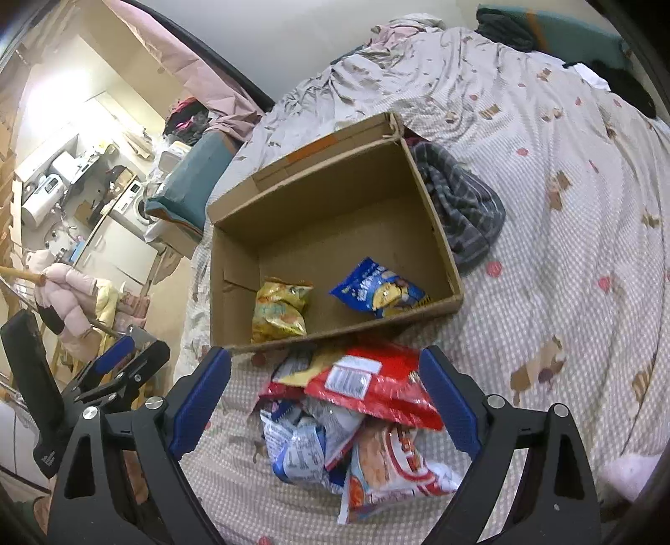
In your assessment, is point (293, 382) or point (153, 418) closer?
point (153, 418)

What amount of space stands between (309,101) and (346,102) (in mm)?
327

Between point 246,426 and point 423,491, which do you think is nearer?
point 423,491

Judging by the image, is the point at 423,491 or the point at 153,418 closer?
the point at 153,418

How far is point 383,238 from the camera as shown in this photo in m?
0.333

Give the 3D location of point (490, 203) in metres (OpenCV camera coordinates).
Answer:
(0.219, -0.100, 0.280)

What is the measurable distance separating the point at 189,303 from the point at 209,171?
420 mm

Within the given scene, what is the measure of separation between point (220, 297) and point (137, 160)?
3175mm

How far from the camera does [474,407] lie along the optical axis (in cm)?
6.5

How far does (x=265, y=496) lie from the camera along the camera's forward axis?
225mm

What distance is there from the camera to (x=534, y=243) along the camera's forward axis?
227 millimetres

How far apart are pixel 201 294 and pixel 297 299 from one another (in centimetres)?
34.9

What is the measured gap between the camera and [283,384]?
0.244m

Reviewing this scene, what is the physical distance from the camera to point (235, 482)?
25.0cm

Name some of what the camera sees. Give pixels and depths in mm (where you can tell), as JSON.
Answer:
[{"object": "striped grey garment", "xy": [461, 210], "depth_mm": 275}, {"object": "open cardboard box", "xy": [436, 235]}, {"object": "red bag", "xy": [377, 390], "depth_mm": 176}, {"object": "yellow snack bag", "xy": [279, 310], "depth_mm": 318}, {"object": "blue snack bag", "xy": [379, 289], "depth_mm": 283}]

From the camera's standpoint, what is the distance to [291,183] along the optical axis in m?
0.296

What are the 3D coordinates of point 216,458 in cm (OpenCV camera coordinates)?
(-16.2, 26.9, 29.2)

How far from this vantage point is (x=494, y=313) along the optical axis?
0.221 meters
